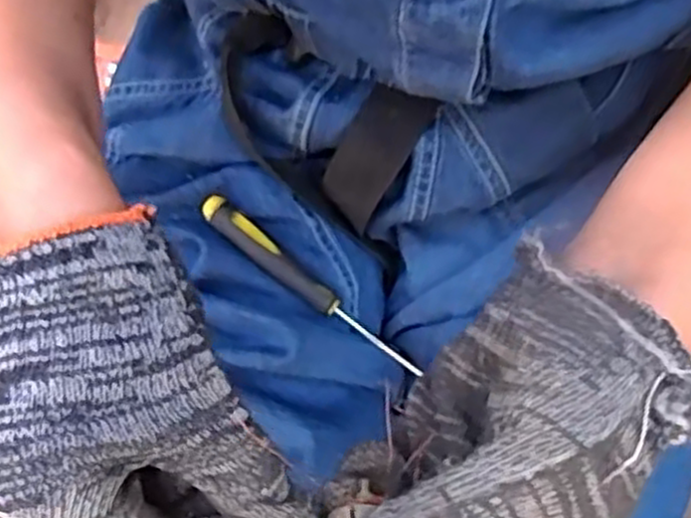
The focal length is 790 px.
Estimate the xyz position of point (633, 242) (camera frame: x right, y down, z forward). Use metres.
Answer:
(0.092, -0.004, 0.262)

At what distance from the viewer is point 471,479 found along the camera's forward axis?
0.21m

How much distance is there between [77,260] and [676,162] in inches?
7.86

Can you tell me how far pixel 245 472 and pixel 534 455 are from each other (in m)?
0.08

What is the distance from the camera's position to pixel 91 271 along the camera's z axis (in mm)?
214

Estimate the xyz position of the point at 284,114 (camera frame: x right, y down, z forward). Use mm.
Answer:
(-31, -69, 393)

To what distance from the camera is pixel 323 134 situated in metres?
0.39

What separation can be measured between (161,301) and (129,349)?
1.7 cm

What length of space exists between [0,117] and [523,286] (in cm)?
17.4

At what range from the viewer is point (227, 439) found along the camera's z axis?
224mm

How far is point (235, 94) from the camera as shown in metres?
0.41

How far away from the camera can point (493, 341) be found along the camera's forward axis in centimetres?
25.4

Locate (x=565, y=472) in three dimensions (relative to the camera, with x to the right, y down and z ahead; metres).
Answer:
(0.058, 0.057, 0.209)

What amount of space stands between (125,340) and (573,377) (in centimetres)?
12.4

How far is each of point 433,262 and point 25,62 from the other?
0.761ft

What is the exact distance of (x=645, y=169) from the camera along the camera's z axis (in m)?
0.28

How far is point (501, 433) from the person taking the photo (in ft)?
0.71

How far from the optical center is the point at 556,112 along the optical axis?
38.5cm
